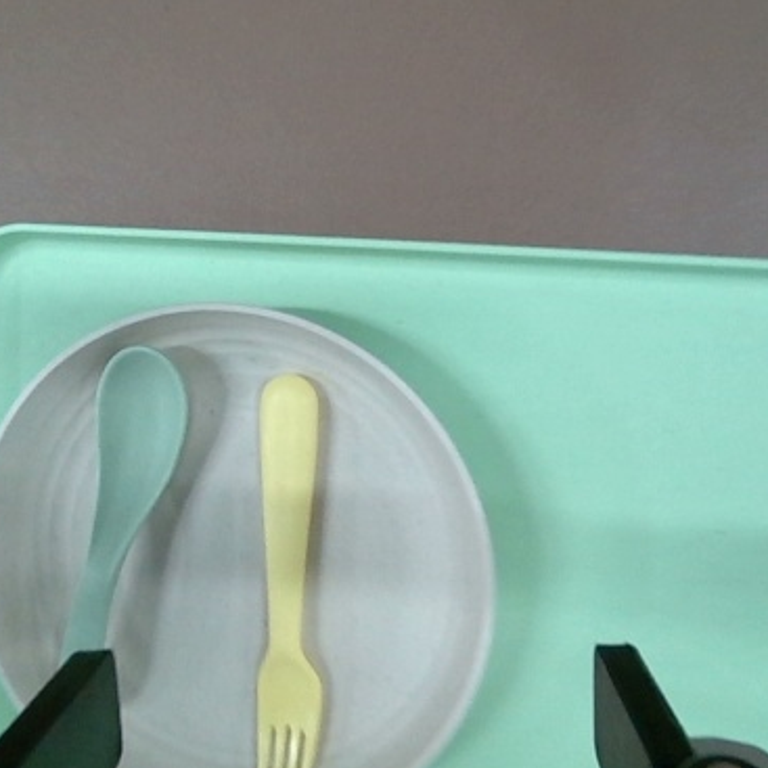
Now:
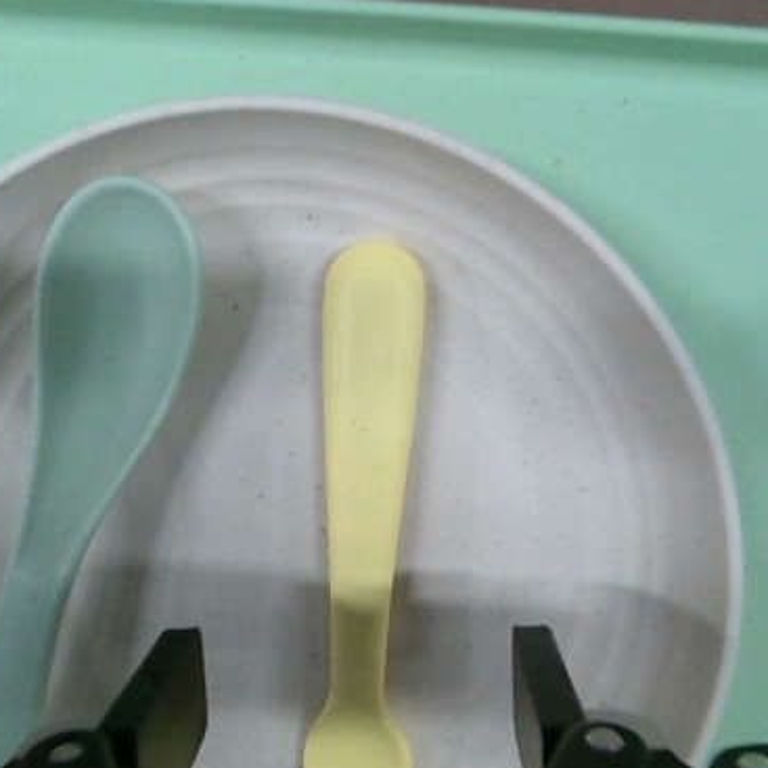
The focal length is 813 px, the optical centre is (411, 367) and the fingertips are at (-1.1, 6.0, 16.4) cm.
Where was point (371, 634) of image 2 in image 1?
[292, 611]
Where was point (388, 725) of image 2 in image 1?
[305, 664]
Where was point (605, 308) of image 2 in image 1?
[415, 417]
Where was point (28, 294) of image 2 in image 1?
[92, 406]
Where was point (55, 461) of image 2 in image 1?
[108, 504]
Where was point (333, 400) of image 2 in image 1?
[266, 469]
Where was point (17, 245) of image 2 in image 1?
[85, 382]
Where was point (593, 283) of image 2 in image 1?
[406, 403]
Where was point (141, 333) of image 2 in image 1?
[155, 431]
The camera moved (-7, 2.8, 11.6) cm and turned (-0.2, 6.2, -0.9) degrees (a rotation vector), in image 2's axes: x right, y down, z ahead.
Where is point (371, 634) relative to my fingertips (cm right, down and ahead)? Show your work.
Same point in image 1: (292, 611)
Lens distortion: small
Corrected for the turn = (292, 611) rotated by (0.2, -6.2, 0.9) degrees = (197, 611)
Parallax in x = 197 - 371 = -174 px
Pixels from centre = 197 - 411 = -214 px
Depth = (focal length * move right - pixels from centre * move ahead) / parallax = (813 * (-7) - (-214) * 11.6) / (-174) = (-5691 - (-2482.4)) / (-174) = -3208.6 / (-174) = 18.4 cm
Right of the camera = (x - centre x) * depth / focal length = (371 - 411) * 18.4 / 813 = -0.9 cm
Down from the camera = (y - centre y) * depth / focal length = (634 - 367) * 18.4 / 813 = 6.0 cm
From the fingertips = (right, down, depth) - fingertips = (-0.9, 6.0, 18.4) - (-1.1, 6.0, 16.4) = (0.2, 0.0, 2.0) cm
Between the fingers? no
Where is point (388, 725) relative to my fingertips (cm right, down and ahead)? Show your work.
Same point in image 1: (305, 664)
Lens distortion: small
Corrected for the turn = (305, 664) rotated by (0.2, -6.2, 0.9) degrees = (209, 664)
Parallax in x = 209 - 388 = -179 px
Pixels from centre = 209 - 411 = -202 px
Depth = (focal length * move right - pixels from centre * move ahead) / parallax = (813 * (-7) - (-202) * 11.6) / (-179) = (-5691 - (-2343.2)) / (-179) = -3347.8 / (-179) = 18.7 cm
Right of the camera = (x - centre x) * depth / focal length = (388 - 411) * 18.7 / 813 = -0.5 cm
Down from the camera = (y - centre y) * depth / focal length = (725 - 367) * 18.7 / 813 = 8.2 cm
From the fingertips = (right, down, depth) - fingertips = (-0.5, 8.2, 18.7) - (-1.1, 6.0, 16.4) = (0.6, 2.2, 2.3) cm
Between the fingers? no
